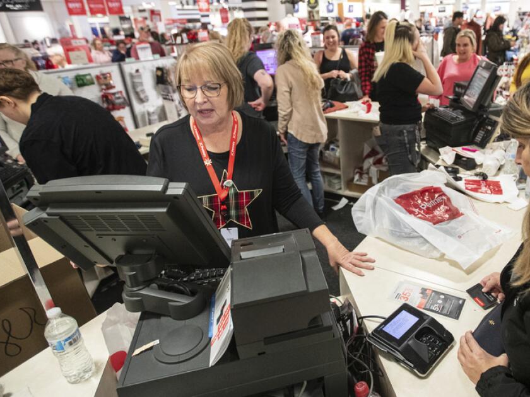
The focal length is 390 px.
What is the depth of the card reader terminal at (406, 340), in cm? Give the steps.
Edges: (384, 319), (438, 362)
Physical span ≈ 19.2 cm
Span in pixels = √((438 - 384)² + (362 - 319)²) = 69 px
Depth = focal length × physical span / span in pixels = 390 × 19.2 / 69 = 108.5 cm
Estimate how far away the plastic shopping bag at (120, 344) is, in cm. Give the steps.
Edges: (137, 313), (117, 378)
Physical span ≈ 18.7 cm
Span in pixels = √((137 - 117)² + (378 - 313)²) = 68 px
Depth = focal length × physical span / span in pixels = 390 × 18.7 / 68 = 107.2 cm
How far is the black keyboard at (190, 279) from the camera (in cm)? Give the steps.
Edges: (157, 281), (220, 281)
Physical span ≈ 14.9 cm
Span in pixels = 220 - 157 = 63 px
Depth = focal length × physical span / span in pixels = 390 × 14.9 / 63 = 92.2 cm
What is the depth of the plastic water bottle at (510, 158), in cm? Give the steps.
Edges: (511, 139), (511, 174)
Physical span ≈ 19.8 cm
Span in pixels = 174 - 139 = 35 px
Depth = focal length × physical span / span in pixels = 390 × 19.8 / 35 = 220.6 cm
